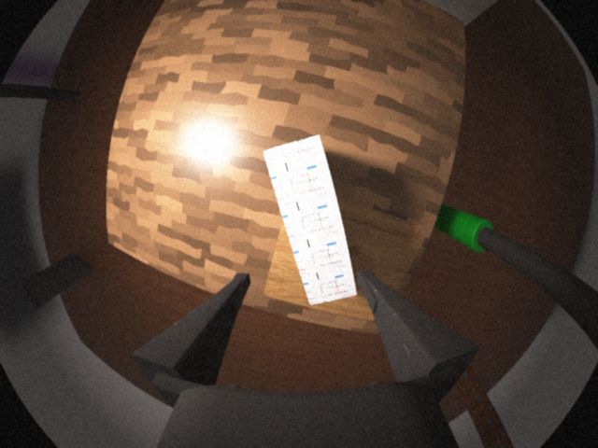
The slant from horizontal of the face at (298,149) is 0 deg.
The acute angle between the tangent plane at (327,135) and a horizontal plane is 0 deg.
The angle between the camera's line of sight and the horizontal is 74 deg.
